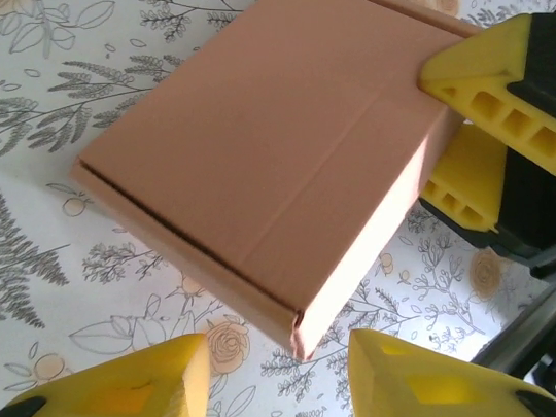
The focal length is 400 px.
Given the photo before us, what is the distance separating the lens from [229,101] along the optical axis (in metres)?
0.158

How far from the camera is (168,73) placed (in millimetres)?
194

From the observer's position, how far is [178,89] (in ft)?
0.533

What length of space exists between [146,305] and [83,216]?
4.9 centimetres

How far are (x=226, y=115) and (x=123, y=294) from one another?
9.4cm

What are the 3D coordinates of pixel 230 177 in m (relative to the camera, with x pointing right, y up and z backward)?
(-0.017, 0.011, -0.141)

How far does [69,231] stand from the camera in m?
0.170

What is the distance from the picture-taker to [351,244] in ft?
0.412

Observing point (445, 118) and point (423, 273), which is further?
point (423, 273)

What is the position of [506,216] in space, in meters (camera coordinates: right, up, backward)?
(0.098, -0.004, -0.173)

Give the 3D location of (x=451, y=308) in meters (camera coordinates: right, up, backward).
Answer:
(0.127, -0.073, -0.294)

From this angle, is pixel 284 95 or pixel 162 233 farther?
pixel 284 95

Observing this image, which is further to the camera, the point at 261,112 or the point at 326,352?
the point at 326,352

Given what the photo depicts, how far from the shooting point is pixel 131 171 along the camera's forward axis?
144 millimetres

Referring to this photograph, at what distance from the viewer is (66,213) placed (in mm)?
169

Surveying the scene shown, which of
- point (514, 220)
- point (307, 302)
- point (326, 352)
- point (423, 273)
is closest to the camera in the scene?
point (307, 302)

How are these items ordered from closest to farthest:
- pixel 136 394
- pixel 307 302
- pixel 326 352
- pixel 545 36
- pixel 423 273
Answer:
pixel 136 394 → pixel 307 302 → pixel 545 36 → pixel 326 352 → pixel 423 273

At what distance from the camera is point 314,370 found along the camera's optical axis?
231 millimetres

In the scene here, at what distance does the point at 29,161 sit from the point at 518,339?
37.3 centimetres

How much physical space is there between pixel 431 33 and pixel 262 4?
79mm

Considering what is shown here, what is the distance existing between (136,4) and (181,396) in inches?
7.13

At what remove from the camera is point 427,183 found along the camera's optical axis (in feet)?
0.631

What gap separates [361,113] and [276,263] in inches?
2.72
